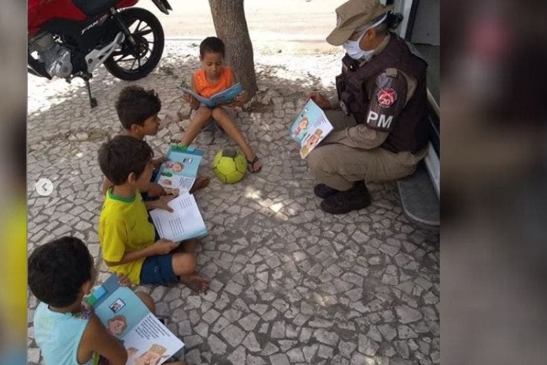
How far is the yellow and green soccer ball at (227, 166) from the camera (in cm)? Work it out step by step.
Endpoints: (229, 147), (229, 184)
Physical size ≈ 26.7 cm
Apparent size = 184 - 147 = 37 px
Focal length ≈ 480 px
Distance = focal length * physical size / apparent size = 480 * 26.7 / 37 = 346.4 cm
